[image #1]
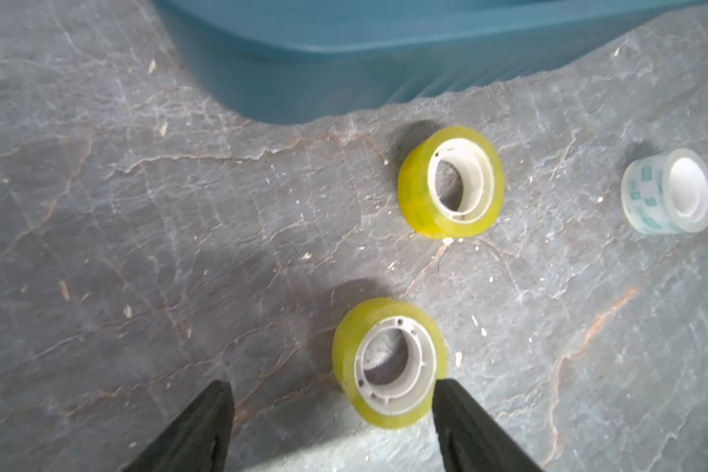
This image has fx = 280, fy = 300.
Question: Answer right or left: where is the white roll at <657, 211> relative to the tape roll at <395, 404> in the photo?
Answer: right

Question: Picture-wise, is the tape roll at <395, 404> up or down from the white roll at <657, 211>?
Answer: down

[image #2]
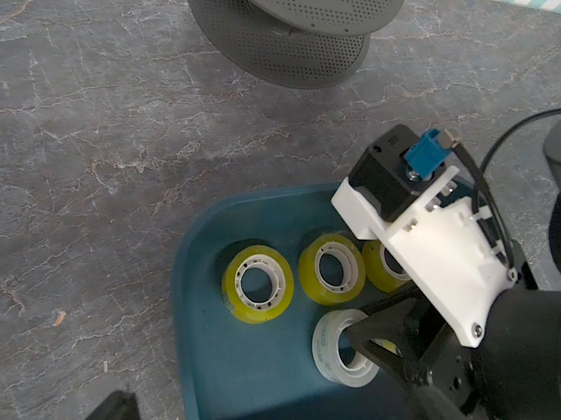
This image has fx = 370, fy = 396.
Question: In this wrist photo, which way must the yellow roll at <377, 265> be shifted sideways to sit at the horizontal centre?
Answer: left

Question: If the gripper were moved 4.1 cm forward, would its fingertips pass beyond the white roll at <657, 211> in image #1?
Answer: nope

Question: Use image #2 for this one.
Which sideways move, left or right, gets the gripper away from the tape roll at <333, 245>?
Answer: left

